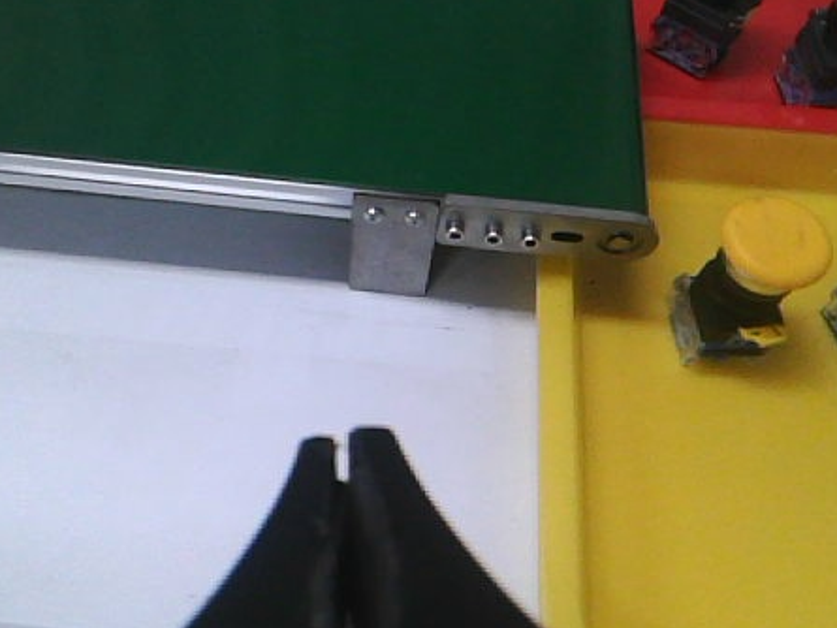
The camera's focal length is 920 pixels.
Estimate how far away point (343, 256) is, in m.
0.41
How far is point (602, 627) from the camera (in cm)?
32.9
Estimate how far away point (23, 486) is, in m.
0.36
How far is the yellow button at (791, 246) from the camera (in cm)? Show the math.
True span ≈ 3.6 cm
Edge pixels: (723, 246), (830, 246)
Span in pixels = 830 - 723 = 107 px
Depth = focal length × true span / span in pixels = 920 × 3.6 / 107 = 31.0 cm
